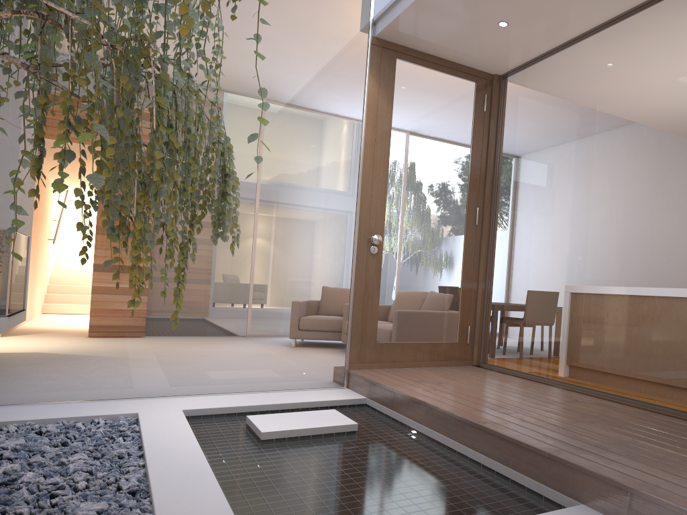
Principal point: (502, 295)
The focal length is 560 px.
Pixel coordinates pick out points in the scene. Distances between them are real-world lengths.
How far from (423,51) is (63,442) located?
11.2 ft

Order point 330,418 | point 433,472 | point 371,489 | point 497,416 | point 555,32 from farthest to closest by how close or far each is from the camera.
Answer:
point 555,32 > point 330,418 > point 497,416 > point 433,472 > point 371,489

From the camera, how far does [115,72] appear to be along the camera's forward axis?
135 cm

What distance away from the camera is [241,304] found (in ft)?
12.3

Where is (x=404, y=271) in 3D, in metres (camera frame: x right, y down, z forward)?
(-0.77, -0.18, 4.39)

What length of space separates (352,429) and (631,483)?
1730 millimetres

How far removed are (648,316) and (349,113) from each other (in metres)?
2.58

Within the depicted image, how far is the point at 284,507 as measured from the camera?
6.65 ft

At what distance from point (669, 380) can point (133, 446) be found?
268 centimetres

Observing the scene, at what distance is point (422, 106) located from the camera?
4417 millimetres

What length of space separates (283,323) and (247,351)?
0.29 m

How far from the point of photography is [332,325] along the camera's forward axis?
4.08 metres

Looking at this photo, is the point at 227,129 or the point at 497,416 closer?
the point at 497,416

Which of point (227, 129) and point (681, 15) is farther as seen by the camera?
point (227, 129)

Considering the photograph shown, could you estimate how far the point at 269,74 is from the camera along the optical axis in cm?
377

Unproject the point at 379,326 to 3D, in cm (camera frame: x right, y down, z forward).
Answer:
(-93, 24, 430)

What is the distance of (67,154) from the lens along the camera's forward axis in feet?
4.12

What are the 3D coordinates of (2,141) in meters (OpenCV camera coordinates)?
(-2.70, -0.83, 3.03)

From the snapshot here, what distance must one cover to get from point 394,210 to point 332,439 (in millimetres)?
1966

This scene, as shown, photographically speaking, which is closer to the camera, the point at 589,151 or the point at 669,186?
the point at 669,186

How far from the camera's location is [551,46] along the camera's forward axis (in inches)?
164

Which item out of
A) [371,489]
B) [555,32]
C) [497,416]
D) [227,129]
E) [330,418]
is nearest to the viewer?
[371,489]

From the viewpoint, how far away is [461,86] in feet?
15.1
